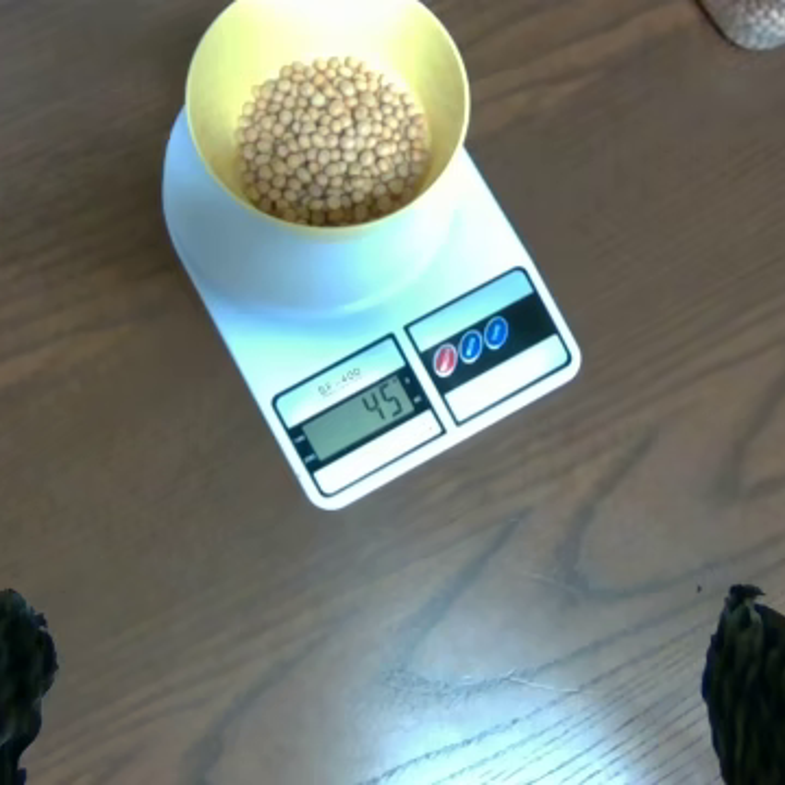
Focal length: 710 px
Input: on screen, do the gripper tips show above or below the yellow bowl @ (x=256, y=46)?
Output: below
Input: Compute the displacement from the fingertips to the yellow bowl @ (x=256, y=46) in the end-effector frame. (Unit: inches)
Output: left by 2.3 inches; up by 2.9 inches; forward by 11.4 inches
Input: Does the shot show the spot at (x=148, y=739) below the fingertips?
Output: yes
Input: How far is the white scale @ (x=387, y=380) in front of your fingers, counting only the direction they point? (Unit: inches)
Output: 9.4 inches
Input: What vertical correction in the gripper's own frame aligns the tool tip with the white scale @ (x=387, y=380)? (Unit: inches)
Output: down by 2.9 inches
